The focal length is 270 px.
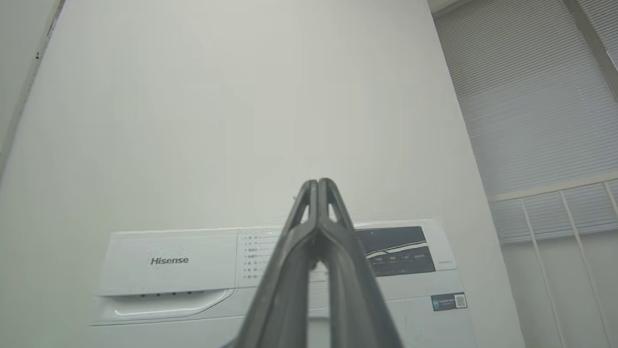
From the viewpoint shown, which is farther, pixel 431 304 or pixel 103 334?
pixel 431 304

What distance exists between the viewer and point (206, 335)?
0.406 metres

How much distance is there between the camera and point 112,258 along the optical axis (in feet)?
1.391

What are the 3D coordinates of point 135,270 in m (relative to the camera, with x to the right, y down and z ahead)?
(-0.261, 0.144, 0.423)

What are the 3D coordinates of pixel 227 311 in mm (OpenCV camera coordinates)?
(-123, 209, 423)

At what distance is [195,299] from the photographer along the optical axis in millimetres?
422

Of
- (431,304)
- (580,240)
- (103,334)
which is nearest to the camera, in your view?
(103,334)

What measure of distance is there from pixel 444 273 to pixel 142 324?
1.644 feet

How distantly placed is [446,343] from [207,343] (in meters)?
0.382

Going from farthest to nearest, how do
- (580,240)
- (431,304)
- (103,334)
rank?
(580,240), (431,304), (103,334)

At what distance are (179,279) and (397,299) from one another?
35.6 cm

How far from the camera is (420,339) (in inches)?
17.44

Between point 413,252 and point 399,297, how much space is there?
0.299ft

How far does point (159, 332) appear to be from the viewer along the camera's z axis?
1.305 feet

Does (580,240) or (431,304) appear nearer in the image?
(431,304)

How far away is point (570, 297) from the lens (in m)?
1.368

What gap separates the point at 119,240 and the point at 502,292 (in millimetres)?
1347

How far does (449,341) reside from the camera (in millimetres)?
448

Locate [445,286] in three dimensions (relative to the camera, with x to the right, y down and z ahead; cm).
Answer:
(25.0, 20.7, 49.0)

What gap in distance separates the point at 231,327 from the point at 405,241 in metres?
0.335

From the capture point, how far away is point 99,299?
0.399m

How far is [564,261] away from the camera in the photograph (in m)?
1.405
